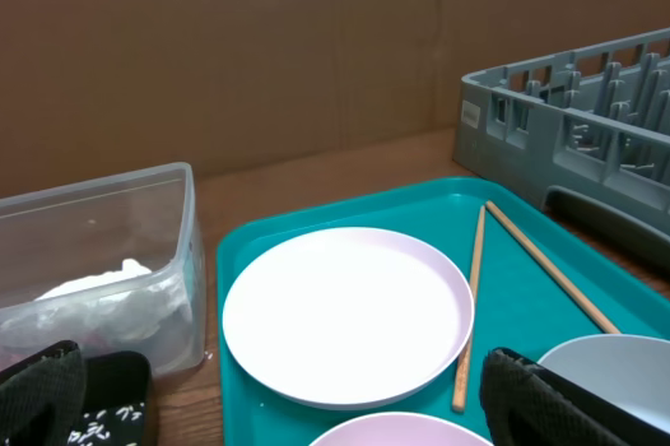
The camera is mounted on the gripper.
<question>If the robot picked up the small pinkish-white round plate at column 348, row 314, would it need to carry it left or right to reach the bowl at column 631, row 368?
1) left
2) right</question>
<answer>2</answer>
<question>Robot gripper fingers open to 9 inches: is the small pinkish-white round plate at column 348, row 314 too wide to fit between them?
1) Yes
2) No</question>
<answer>2</answer>
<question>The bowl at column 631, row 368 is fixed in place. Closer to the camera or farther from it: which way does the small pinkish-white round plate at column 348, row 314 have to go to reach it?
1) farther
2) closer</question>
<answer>2</answer>
